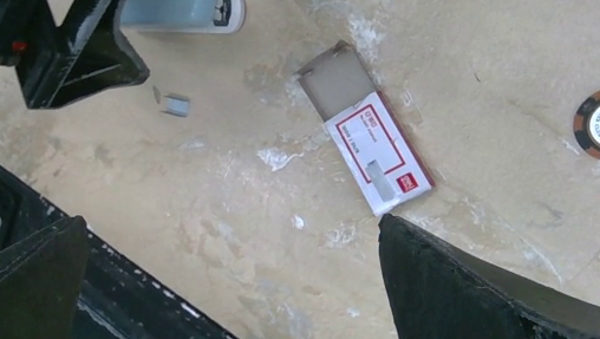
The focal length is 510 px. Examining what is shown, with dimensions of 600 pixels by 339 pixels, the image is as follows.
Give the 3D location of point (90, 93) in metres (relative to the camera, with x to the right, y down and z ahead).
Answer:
(-0.127, -0.046, 0.297)

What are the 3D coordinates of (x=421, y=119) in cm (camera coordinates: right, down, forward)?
(7.3, -3.0, 32.5)

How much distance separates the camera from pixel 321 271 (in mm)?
361

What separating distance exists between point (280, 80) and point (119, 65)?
111 millimetres

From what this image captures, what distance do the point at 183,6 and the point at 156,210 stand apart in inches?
6.69

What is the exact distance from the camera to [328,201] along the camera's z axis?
0.353m

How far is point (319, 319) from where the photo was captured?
1.198 feet

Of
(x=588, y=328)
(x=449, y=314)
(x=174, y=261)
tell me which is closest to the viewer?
(x=588, y=328)

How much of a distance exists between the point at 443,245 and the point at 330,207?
0.224 metres

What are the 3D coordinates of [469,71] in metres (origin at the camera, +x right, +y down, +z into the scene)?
(0.097, -0.057, 0.312)

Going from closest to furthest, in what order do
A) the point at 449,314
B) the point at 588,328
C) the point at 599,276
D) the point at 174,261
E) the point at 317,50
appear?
the point at 588,328 → the point at 449,314 → the point at 599,276 → the point at 317,50 → the point at 174,261

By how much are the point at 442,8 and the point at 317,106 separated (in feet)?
0.311

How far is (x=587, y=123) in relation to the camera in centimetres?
29.2

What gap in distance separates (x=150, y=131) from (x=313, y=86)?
14.3cm

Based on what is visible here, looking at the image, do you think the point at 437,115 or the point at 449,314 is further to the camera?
the point at 437,115

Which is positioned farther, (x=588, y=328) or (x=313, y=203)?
(x=313, y=203)

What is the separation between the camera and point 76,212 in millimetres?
442

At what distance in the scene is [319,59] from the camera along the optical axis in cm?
33.6

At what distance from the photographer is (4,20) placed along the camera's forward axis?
0.240m

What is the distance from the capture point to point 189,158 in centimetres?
39.0

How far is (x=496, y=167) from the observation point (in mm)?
312

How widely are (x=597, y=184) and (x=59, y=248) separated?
28.0cm

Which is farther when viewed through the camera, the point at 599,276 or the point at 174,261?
the point at 174,261
